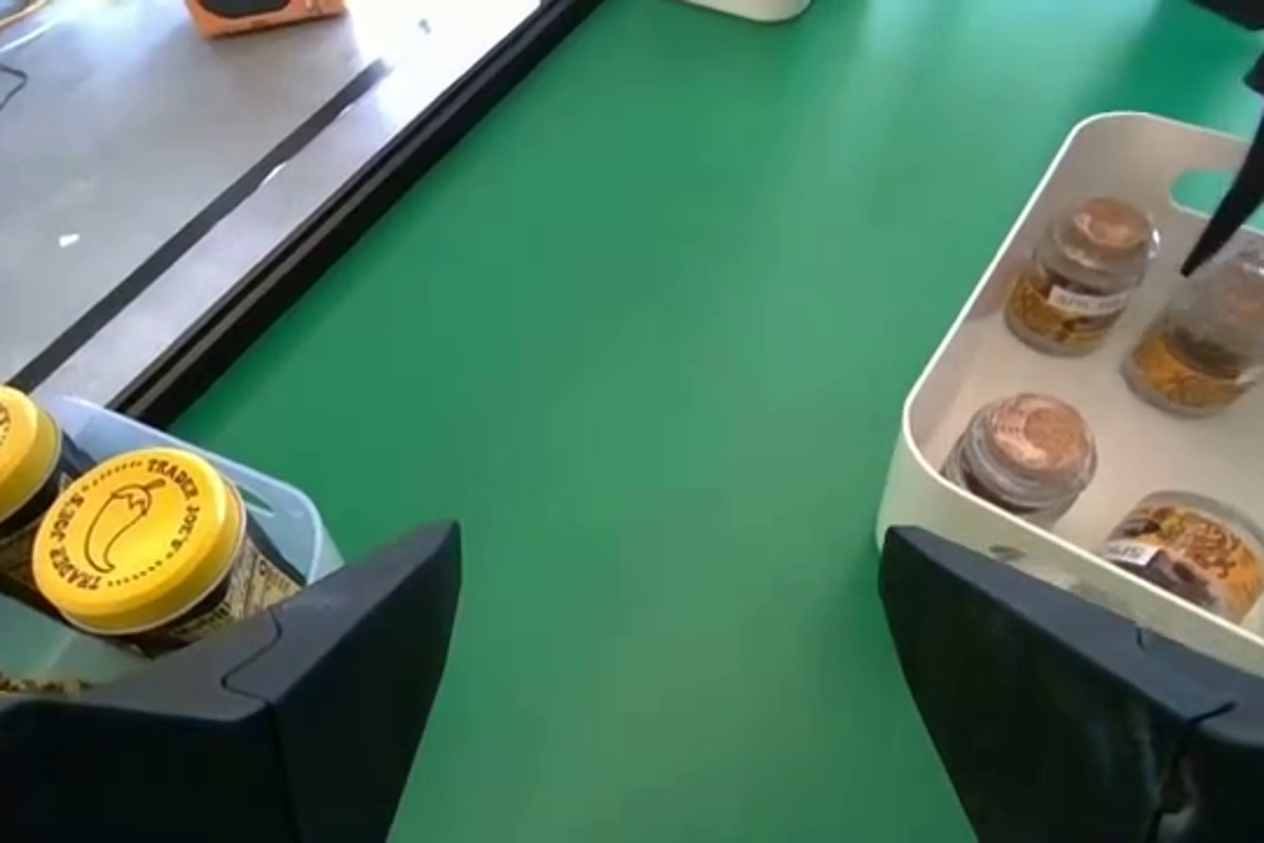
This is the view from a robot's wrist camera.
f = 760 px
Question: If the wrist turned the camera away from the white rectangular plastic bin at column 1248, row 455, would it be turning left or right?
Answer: left

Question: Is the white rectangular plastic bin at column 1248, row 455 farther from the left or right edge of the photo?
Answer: left

